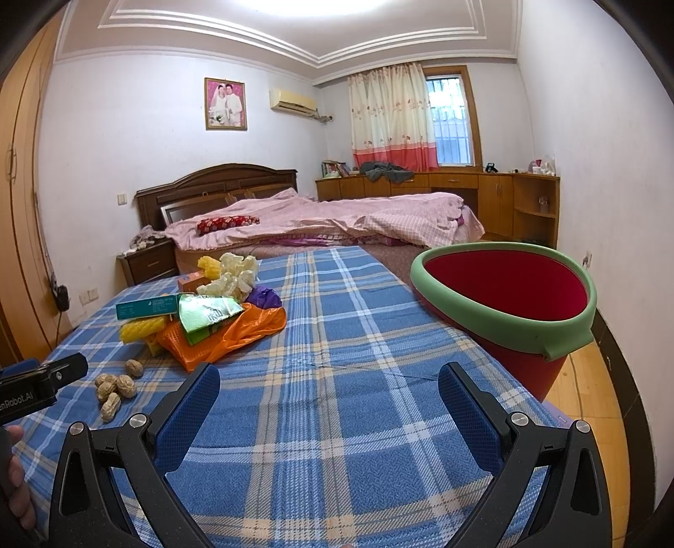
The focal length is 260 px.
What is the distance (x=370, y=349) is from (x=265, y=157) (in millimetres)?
3148

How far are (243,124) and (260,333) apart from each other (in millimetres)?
3031

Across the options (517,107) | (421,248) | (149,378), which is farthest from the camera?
(517,107)

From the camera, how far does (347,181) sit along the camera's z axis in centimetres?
341.1

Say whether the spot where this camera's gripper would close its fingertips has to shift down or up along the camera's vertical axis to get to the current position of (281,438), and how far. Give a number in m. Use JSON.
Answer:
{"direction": "down", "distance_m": 0.049}

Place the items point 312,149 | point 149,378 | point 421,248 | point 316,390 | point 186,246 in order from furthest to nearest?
point 312,149 > point 186,246 > point 421,248 > point 149,378 > point 316,390

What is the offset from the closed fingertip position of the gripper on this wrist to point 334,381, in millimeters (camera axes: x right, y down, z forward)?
(1, 27, 43)

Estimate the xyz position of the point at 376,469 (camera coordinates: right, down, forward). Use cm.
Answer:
(2.2, 8.9, 10.5)

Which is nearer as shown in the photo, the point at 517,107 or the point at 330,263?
the point at 330,263

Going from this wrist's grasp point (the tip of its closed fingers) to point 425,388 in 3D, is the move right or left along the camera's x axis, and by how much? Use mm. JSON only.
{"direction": "right", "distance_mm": 60}

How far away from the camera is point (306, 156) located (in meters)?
3.399

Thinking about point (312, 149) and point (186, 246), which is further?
point (312, 149)

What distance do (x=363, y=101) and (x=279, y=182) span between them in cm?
177.8

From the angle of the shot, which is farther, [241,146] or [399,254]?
[241,146]

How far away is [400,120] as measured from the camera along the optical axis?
9.534 feet

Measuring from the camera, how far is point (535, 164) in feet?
5.650

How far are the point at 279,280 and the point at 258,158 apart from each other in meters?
2.855

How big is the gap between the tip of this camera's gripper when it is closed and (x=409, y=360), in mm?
80

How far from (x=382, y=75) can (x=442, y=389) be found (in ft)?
13.294

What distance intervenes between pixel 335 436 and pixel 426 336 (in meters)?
0.118

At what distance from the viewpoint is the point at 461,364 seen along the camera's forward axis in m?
0.165

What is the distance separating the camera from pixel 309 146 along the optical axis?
340.5cm

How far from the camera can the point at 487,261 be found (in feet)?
1.169

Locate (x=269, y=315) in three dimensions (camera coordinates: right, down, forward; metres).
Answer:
(-0.060, 0.027, 0.248)

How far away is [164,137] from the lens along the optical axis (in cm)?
169.6

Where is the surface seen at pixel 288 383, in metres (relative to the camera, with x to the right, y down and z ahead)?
(-0.030, 0.068, 0.176)

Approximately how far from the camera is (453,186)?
2671 mm
